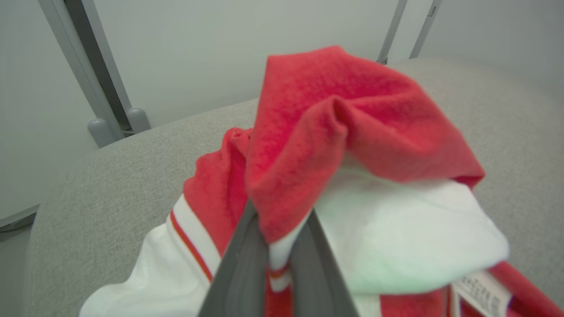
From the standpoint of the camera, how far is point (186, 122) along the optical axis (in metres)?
0.30

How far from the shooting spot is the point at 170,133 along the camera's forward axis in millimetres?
272

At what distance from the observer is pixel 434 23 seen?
2.615ft

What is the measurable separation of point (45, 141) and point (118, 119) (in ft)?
0.47

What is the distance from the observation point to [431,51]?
835mm

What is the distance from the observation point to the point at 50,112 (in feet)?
1.32

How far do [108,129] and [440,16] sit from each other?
1.14m

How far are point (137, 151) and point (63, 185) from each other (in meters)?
0.08

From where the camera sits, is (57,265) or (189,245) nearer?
(189,245)

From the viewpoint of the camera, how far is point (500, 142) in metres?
0.28

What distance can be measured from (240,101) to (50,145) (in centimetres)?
46.9

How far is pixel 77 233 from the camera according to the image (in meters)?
0.17

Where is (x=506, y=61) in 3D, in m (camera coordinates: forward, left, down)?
(0.658, -0.743, -0.315)

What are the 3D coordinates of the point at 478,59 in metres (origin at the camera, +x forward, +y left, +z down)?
(0.719, -0.696, -0.345)

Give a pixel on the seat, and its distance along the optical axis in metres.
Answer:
(110, 175), 0.214 metres

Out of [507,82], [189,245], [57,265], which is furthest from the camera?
[507,82]

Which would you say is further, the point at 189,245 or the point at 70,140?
the point at 70,140

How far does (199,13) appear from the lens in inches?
18.57
